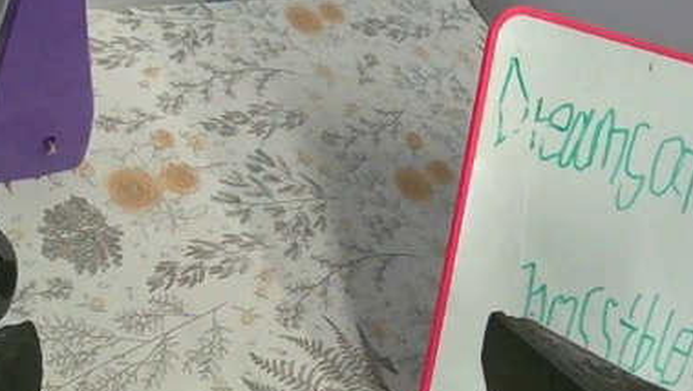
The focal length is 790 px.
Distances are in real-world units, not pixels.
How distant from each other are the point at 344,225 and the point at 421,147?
14.4 centimetres

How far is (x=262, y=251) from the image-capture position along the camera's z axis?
60.1cm

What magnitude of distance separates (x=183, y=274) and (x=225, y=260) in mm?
37

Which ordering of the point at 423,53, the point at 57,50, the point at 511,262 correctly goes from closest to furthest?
the point at 57,50
the point at 511,262
the point at 423,53

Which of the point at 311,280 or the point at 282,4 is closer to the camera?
the point at 311,280

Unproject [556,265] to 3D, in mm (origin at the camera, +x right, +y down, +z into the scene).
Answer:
(149, 51, 577)

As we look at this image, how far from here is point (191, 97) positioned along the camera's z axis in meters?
0.657

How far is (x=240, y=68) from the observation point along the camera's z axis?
2.312 feet

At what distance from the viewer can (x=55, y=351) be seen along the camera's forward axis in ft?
1.569

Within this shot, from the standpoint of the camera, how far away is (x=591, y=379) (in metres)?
0.116

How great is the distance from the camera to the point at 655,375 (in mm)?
637

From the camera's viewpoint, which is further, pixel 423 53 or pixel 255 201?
pixel 423 53

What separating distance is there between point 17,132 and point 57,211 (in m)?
0.067

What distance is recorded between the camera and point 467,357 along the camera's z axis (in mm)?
550

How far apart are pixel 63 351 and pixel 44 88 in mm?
167

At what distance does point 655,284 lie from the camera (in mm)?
624

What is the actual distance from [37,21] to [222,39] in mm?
284

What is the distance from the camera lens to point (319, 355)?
572mm

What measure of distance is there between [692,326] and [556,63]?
25.3cm

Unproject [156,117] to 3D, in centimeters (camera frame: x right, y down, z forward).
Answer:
(-15.4, -6.2, 62.7)

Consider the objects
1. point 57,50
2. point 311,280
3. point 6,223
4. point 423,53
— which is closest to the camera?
point 57,50

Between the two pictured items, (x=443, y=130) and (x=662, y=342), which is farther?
(x=443, y=130)

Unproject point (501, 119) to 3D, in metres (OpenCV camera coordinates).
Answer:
(0.102, -0.050, 0.540)
